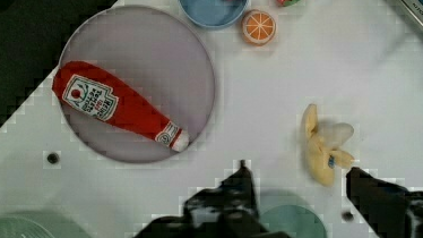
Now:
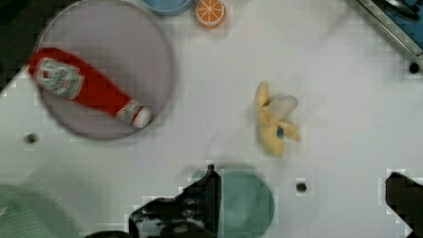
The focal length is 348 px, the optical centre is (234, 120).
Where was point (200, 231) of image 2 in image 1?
on the gripper
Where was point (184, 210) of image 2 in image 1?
on the gripper
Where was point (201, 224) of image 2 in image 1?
on the gripper
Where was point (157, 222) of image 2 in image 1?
on the gripper
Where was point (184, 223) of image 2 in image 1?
on the gripper
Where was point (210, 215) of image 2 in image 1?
on the gripper
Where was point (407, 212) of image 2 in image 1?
on the gripper
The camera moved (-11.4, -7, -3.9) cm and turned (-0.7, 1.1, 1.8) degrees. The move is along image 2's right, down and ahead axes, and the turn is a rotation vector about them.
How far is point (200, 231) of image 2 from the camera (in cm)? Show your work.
In image 1: it moves with the camera, so can't triangulate
Depth by eye ≈ 10.0 cm
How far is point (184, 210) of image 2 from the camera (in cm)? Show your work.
In image 1: it moves with the camera, so can't triangulate
Depth by eye ≈ 11.7 cm
